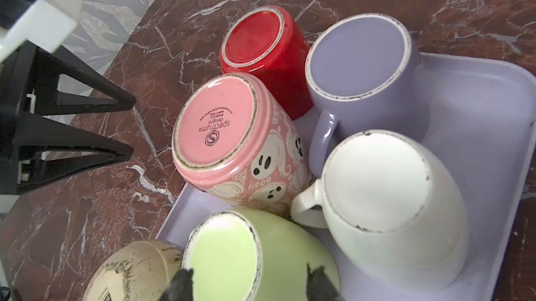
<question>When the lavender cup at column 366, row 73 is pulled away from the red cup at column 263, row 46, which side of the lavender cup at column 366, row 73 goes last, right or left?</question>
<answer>left</answer>
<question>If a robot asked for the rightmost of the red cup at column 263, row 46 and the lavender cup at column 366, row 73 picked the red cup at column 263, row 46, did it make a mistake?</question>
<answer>yes</answer>
